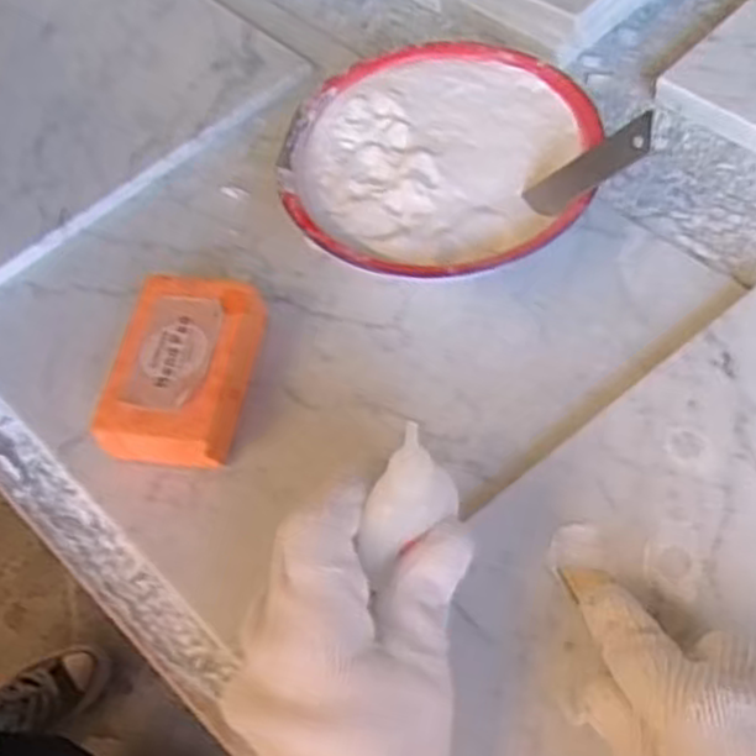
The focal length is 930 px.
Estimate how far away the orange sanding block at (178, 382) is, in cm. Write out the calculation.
Endpoints: (205, 278), (152, 463)
Physical size: about 9.4 cm
Size in pixels = sqrt((205 - 152)^2 + (463 - 278)^2) = 192 px
Distance from the camera = focal length * physical size / size in pixels = 930 * 9.4 / 192 = 45.5 cm
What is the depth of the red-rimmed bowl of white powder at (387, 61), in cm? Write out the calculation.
Endpoints: (284, 139), (601, 139)
Physical size: about 17.3 cm
Size in pixels = 601 - 284 = 317 px
Distance from the camera = focal length * physical size / size in pixels = 930 * 17.3 / 317 = 50.8 cm
